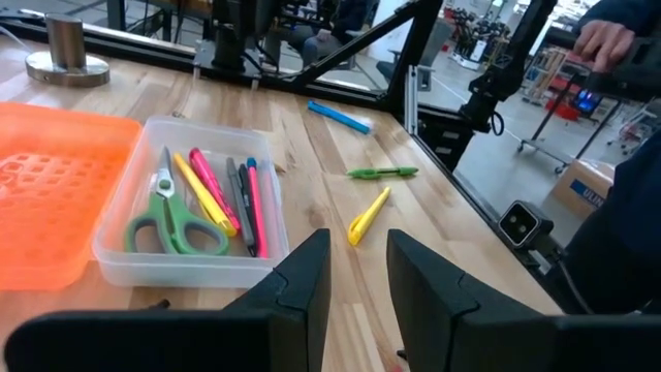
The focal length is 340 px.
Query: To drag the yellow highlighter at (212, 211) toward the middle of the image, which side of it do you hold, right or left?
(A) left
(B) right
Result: (B) right
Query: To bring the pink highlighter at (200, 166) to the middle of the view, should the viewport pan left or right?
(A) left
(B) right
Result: (A) left
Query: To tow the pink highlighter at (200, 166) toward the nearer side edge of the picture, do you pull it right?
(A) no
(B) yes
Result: (A) no
